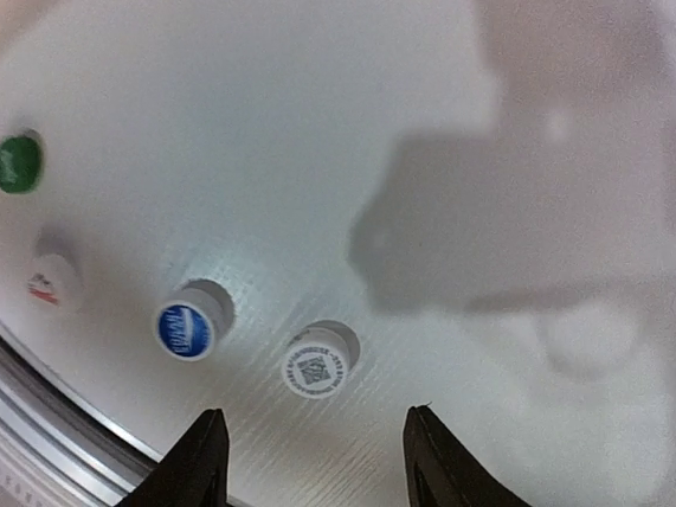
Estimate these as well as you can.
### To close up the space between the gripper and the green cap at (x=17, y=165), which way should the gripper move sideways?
Left

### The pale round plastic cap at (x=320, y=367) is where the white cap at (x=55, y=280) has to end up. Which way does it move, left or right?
Right

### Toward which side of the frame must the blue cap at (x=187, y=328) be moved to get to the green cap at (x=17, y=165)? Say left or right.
Left

